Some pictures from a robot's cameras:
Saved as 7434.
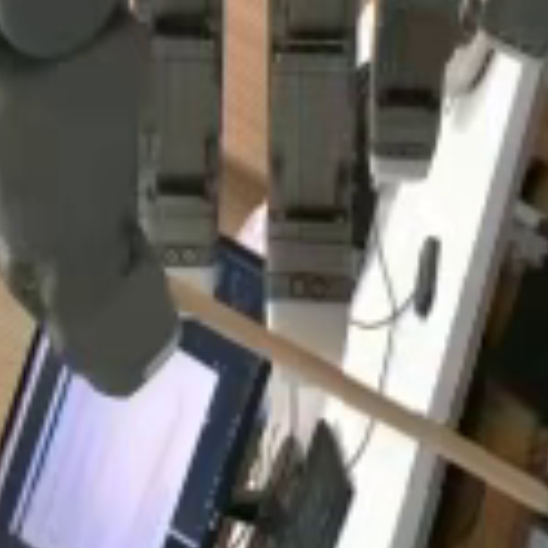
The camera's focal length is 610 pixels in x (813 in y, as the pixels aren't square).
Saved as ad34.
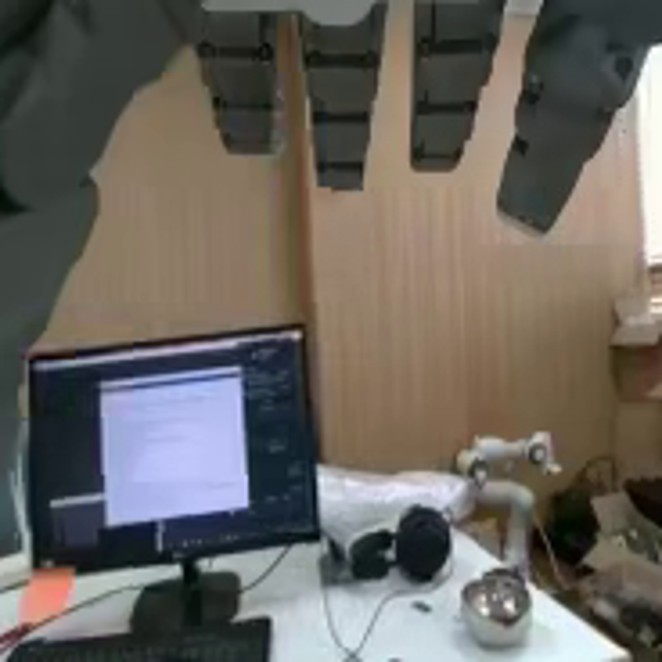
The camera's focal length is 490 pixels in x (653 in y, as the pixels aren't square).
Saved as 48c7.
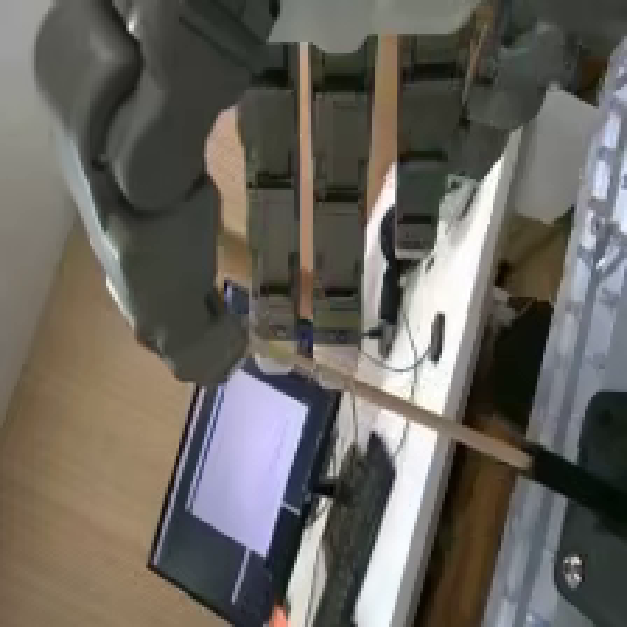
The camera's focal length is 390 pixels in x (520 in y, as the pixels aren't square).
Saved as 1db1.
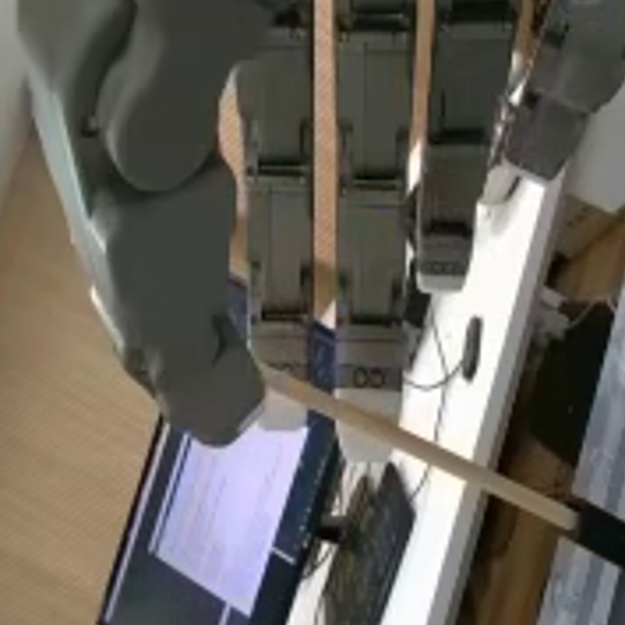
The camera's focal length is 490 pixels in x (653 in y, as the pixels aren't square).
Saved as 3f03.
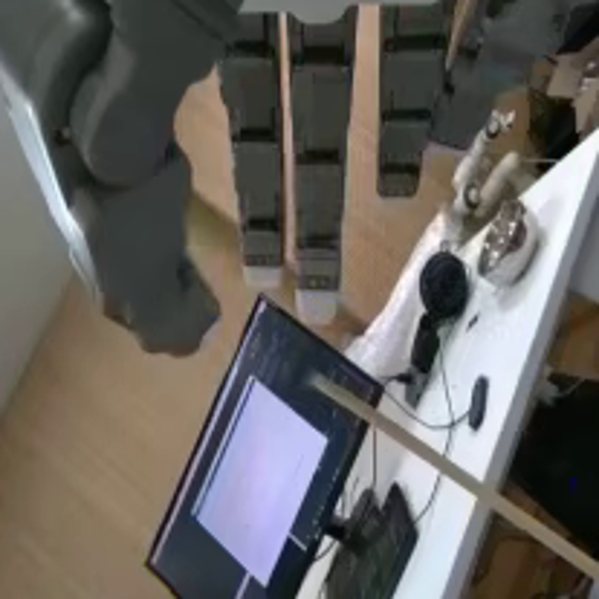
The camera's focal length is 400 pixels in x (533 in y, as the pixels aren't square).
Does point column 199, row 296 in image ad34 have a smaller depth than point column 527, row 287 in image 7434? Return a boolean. false
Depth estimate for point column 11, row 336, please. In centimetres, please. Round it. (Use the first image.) 249 centimeters
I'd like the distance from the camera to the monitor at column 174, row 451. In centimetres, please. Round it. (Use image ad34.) 92 centimeters
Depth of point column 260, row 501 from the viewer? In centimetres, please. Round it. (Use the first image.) 92 centimeters
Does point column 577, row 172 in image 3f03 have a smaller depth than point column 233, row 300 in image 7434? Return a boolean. true
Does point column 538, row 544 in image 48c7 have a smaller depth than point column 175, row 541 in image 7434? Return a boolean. true
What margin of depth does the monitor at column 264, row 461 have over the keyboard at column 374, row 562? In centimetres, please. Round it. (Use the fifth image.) 19 centimeters
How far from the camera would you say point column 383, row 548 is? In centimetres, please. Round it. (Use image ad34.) 104 centimeters
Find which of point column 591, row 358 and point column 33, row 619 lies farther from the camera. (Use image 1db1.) point column 33, row 619
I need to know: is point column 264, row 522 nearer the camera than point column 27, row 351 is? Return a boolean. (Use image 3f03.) true
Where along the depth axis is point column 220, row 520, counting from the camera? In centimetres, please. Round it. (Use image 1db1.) 87 centimeters
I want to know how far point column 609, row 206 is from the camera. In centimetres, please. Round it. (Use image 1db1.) 58 centimeters
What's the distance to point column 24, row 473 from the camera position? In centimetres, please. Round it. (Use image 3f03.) 250 centimeters
